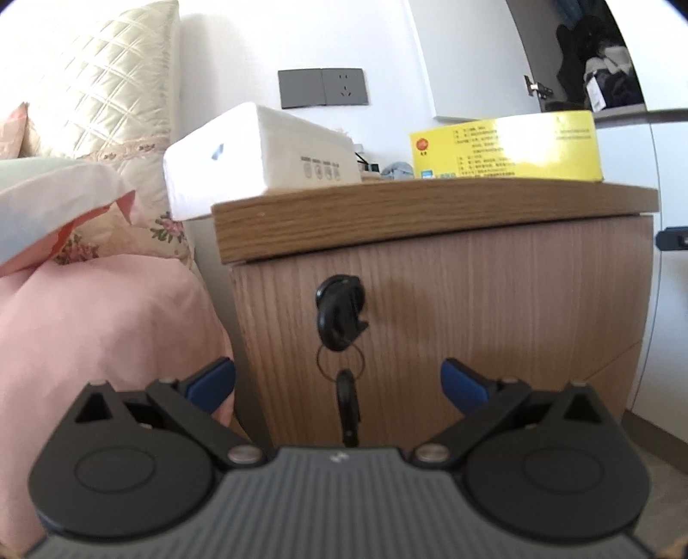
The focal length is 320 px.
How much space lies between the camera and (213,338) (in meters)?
0.32

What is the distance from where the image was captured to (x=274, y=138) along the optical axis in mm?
162

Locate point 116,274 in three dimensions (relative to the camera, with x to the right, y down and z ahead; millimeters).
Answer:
(-193, -9, 224)

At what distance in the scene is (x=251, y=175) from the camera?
0.16 m

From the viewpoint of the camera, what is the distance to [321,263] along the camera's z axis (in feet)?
0.46

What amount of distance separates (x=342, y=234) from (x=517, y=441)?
0.10m

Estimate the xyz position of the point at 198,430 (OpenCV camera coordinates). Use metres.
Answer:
(-0.035, 0.035, 0.066)

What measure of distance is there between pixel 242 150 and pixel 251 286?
7.9 cm

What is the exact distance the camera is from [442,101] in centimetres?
58.4

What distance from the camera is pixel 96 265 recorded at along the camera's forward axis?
226mm

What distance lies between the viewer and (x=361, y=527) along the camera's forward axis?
0.04 meters

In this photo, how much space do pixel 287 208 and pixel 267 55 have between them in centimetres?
57.9

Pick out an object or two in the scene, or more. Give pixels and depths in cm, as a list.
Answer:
- white tissue pack (258, 159): 15.5 cm
- yellow box (508, 146): 20.4 cm
- black key (340, 318): 12.2 cm

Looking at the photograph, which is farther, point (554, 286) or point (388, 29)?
point (388, 29)

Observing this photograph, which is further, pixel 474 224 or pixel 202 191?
pixel 202 191

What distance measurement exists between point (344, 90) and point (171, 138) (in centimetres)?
34.8

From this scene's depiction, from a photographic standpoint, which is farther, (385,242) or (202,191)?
(202,191)

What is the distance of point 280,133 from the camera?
167mm
